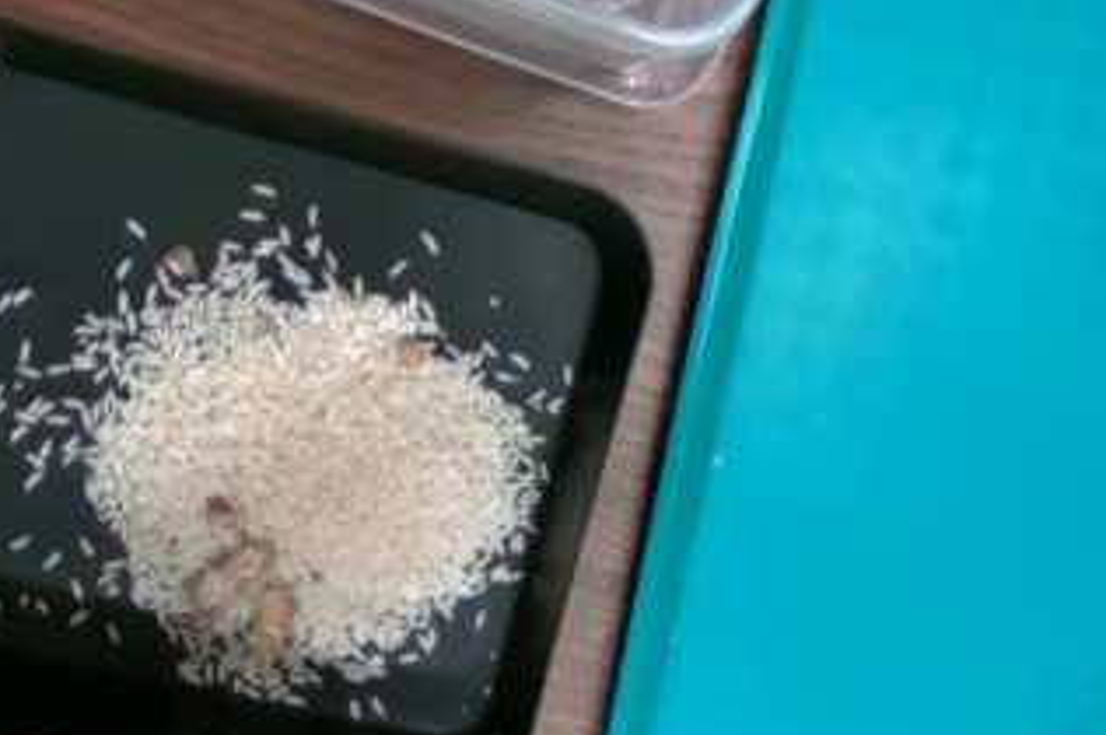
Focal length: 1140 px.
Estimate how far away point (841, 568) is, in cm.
36.9
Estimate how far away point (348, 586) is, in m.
0.345
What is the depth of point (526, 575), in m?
0.354
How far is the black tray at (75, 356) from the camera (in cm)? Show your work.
True size ~ 19.7 cm
Edges: (0, 734), (133, 65)
Size in pixels = sqrt((133 - 0)**2 + (734 - 65)**2) = 682 px
Depth = focal length * true size / size in pixels = 1140 * 19.7 / 682 = 32.9 cm
